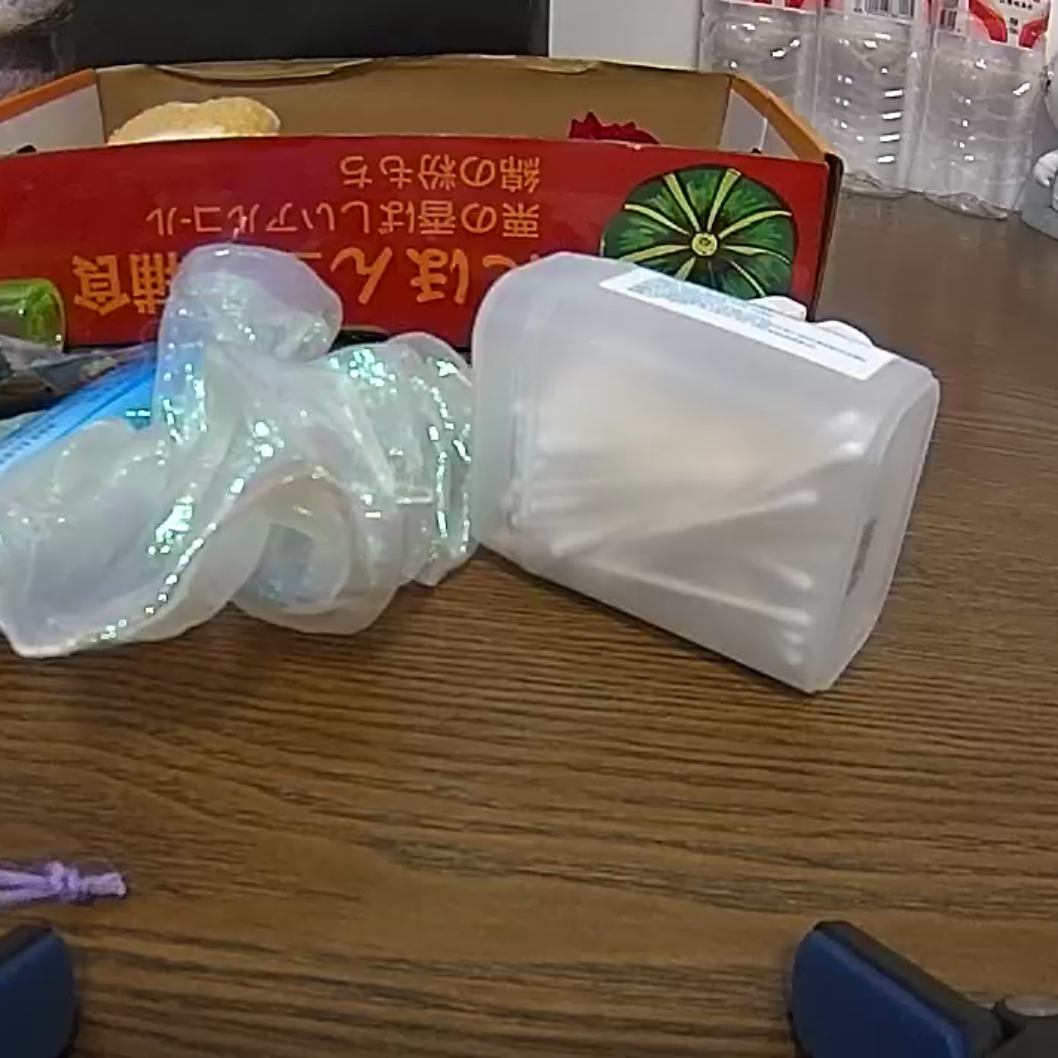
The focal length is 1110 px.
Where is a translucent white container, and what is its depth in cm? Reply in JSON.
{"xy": [712, 462], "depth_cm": 18.9}
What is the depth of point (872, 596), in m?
0.204
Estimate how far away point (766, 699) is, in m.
0.206
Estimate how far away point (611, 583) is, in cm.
21.7
